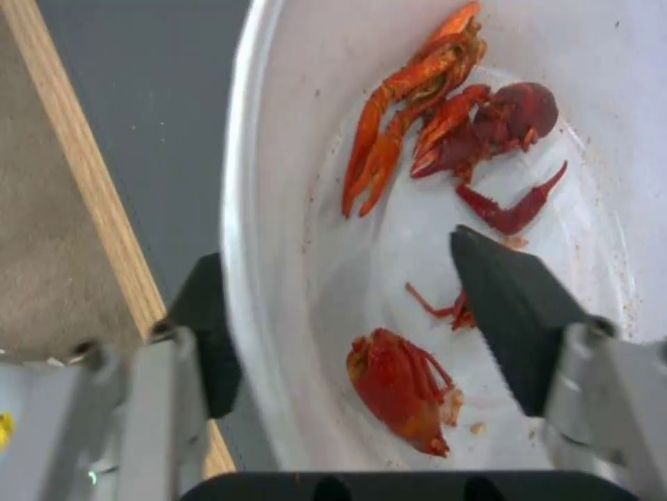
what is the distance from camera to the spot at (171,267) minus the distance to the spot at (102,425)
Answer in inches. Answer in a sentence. Subtracting the depth of the spot at (102,425) from that of the spot at (171,267) gives 3.7 in.
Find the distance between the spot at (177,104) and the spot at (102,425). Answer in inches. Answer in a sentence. In the real scene, the spot at (177,104) and the spot at (102,425) are separated by 5.7 in, point to point.
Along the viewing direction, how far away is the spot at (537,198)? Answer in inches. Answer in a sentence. In this image, the depth of the spot at (537,198) is roughly 7.3 in.
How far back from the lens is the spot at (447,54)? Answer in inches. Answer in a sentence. Along the camera's viewing axis, the spot at (447,54) is 6.8 in out.
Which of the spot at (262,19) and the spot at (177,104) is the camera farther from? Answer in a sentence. Seen from the camera, of the spot at (262,19) and the spot at (177,104) the further one is the spot at (177,104).
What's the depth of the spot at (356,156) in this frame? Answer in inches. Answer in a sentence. The distance between the camera and the spot at (356,156) comes out to 6.9 in.
